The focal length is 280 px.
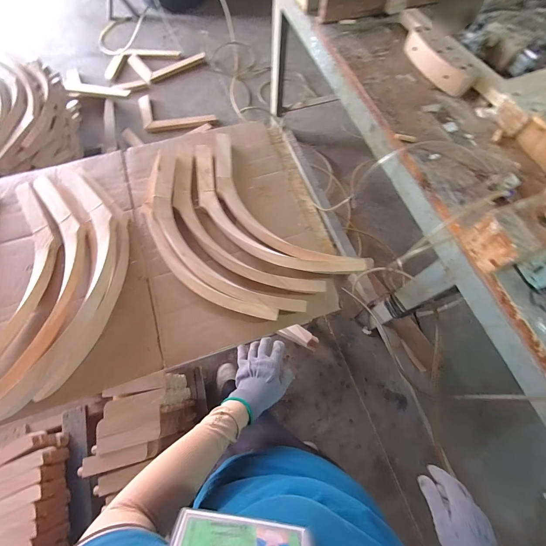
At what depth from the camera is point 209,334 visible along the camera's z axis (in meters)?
0.70

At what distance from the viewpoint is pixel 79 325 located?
636mm

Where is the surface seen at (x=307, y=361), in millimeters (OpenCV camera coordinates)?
(161, 411, 1296)

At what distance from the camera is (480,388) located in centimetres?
131.0

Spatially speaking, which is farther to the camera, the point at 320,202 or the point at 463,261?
the point at 320,202

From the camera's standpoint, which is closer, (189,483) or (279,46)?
(189,483)

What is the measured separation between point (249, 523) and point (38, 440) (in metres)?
1.17

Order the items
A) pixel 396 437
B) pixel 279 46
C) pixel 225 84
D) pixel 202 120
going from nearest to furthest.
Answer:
pixel 396 437, pixel 279 46, pixel 202 120, pixel 225 84

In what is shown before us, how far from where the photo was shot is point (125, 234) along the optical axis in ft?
2.58

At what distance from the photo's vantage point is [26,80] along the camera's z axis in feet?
4.51

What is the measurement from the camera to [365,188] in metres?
1.66

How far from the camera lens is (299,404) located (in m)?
1.25

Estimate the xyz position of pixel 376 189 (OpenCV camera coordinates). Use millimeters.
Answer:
(601, -482, 1624)

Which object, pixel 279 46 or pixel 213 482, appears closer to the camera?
pixel 213 482

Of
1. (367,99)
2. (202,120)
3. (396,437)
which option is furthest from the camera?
(202,120)

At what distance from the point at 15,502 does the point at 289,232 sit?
1.22 metres

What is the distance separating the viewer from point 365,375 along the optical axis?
1325 millimetres

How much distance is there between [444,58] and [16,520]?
1.95 meters

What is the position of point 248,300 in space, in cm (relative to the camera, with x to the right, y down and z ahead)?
(-6.2, 6.8, 70.0)

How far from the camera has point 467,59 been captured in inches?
32.87

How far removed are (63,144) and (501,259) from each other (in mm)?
1863

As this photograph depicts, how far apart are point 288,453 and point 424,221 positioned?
0.67 metres

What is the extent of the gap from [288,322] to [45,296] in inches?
25.05
